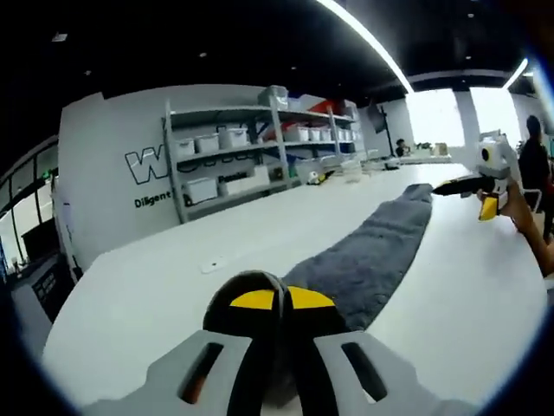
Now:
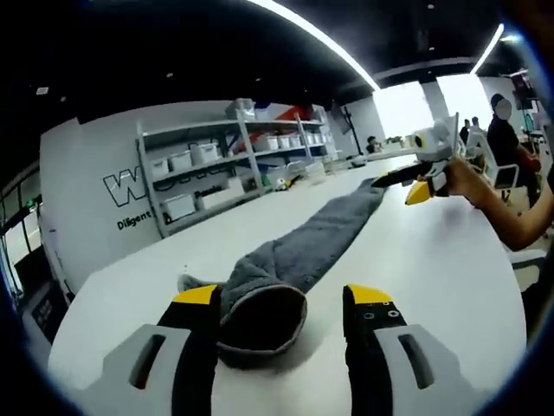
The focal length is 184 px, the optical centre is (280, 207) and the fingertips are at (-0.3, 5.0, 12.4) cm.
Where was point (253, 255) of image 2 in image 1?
[311, 264]
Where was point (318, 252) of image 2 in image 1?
[385, 267]
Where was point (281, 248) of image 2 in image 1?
[340, 256]
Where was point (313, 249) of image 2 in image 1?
[380, 262]
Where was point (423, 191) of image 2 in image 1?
[493, 209]
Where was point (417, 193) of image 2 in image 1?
[488, 210]
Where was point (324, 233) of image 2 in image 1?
[386, 243]
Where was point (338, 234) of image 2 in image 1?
[403, 246]
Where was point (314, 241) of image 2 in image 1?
[378, 252]
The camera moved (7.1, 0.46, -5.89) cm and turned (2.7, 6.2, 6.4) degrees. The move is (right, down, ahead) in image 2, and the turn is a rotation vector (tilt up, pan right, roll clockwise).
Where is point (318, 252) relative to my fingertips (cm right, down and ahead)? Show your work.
Match in image 1: (385, 267)
Lens distortion: too large to triangulate
Depth ≈ 28.8 cm
Right of the camera ≈ 6.1 cm
Down from the camera ≈ 7.3 cm
Offset = (right, down, depth) − fingertips = (6.1, 7.3, 28.8) − (-0.3, 5.0, 12.4) = (6.4, 2.3, 16.4) cm
Would closing now pinch that exact spot? no
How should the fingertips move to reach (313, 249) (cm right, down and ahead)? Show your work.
Match in image 1: (380, 262)
Lens distortion: too large to triangulate
Depth ≈ 30.3 cm
Right of the camera ≈ 5.6 cm
Down from the camera ≈ 7.1 cm
Offset = (right, down, depth) − fingertips = (5.6, 7.1, 30.3) − (-0.3, 5.0, 12.4) = (5.9, 2.1, 17.9) cm
Would closing now pinch that exact spot? no
